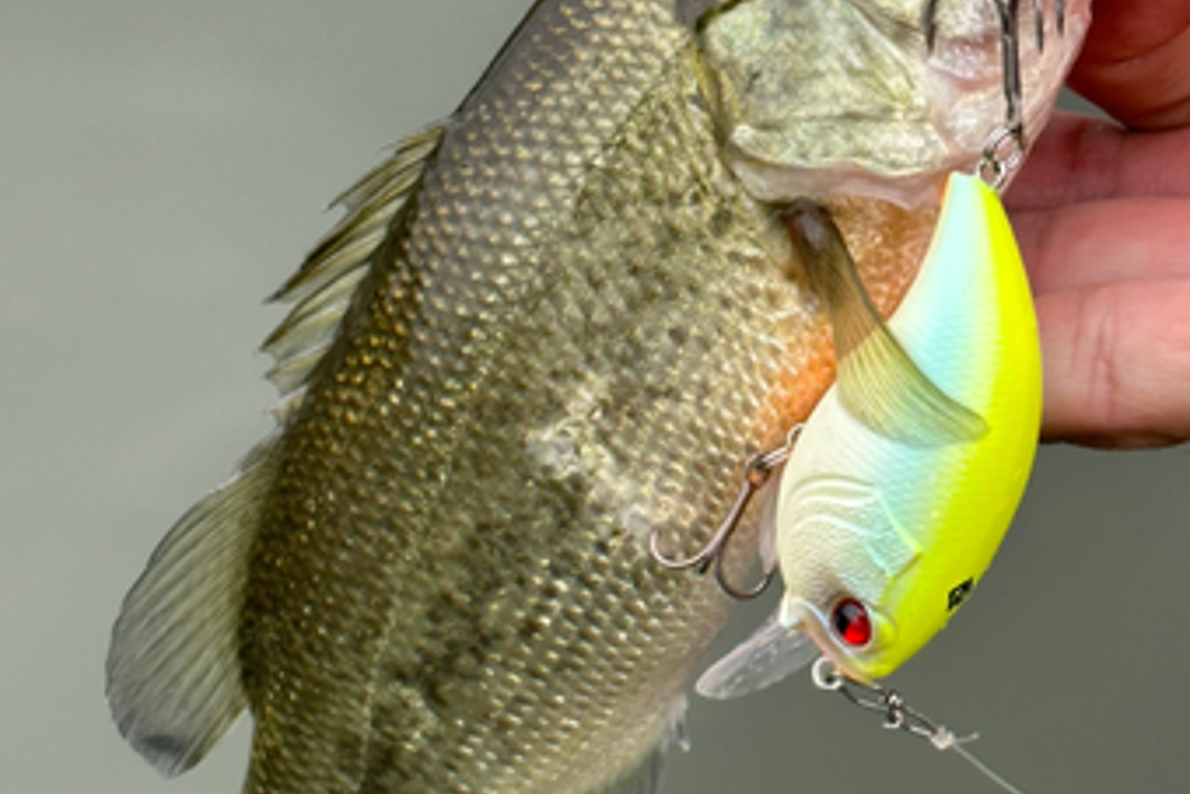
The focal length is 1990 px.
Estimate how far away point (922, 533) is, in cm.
22.8
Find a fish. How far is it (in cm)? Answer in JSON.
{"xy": [575, 417], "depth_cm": 25.3}
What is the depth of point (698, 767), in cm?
35.9
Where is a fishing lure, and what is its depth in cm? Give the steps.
Pixel: (904, 491)
Opposite edges: (757, 687), (1009, 225)
Size in pixels = sqrt((1009 - 757)^2 + (687 - 225)^2) = 526 px
Physical size ≈ 6.1 cm
Distance = focal length * physical size / size in pixels = 1990 * 6.1 / 526 = 23.1 cm
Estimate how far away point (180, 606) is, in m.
0.277
